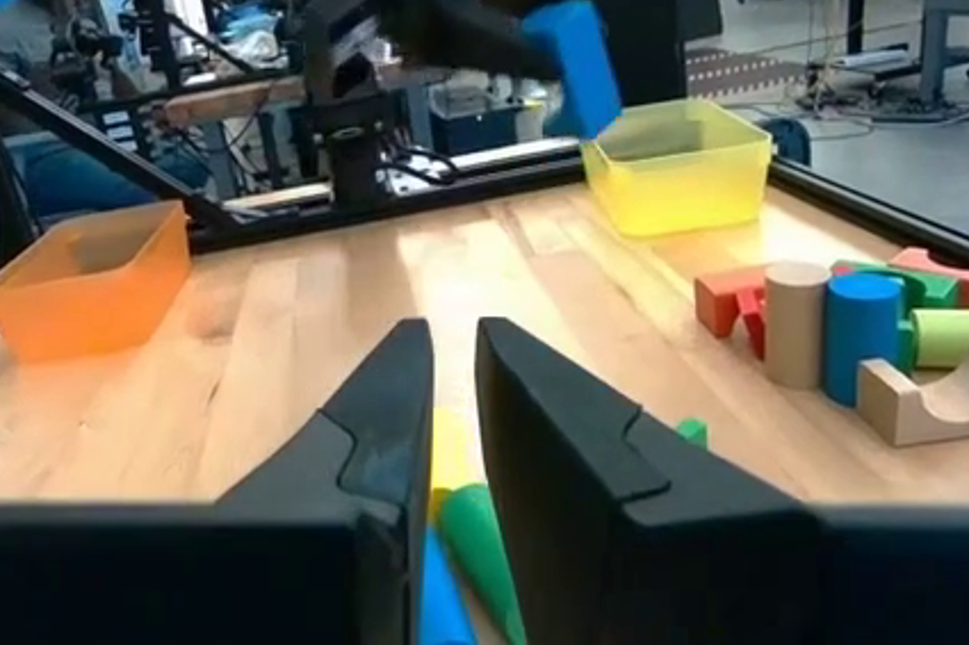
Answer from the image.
Which way, left or right, would I slide the gripper in a photo edit to move it away from the blue cylinder at [862, 299]?
1: left
2: right
1
After a horizontal flip of the image, would the green cylinder at [466, 511] sit on the right side of the blue cylinder at [862, 299]?
1: yes
2: no
1
